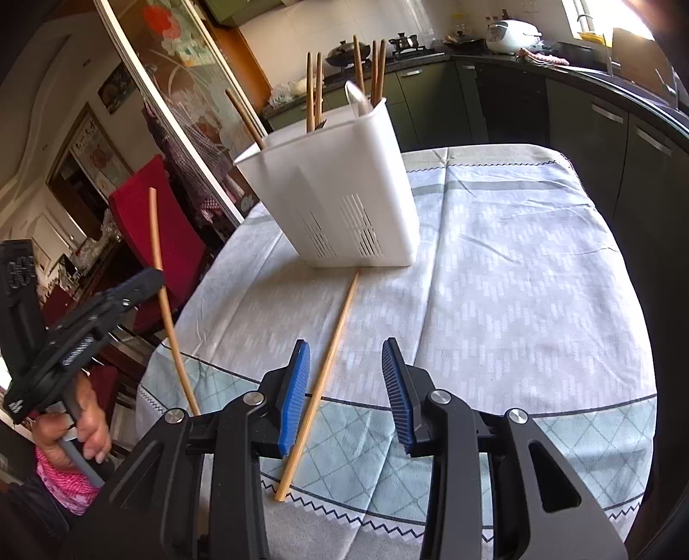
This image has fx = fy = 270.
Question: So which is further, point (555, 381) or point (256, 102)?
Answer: Probably point (256, 102).

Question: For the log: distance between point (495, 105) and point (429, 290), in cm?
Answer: 133.2 centimetres or so.

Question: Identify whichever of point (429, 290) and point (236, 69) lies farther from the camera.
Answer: Point (236, 69) is deeper.

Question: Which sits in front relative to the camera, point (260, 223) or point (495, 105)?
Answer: Closer: point (260, 223)

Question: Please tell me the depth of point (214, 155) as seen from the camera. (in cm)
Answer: 92.7 centimetres.

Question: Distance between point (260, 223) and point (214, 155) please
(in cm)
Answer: Straight line: 74.1 centimetres.

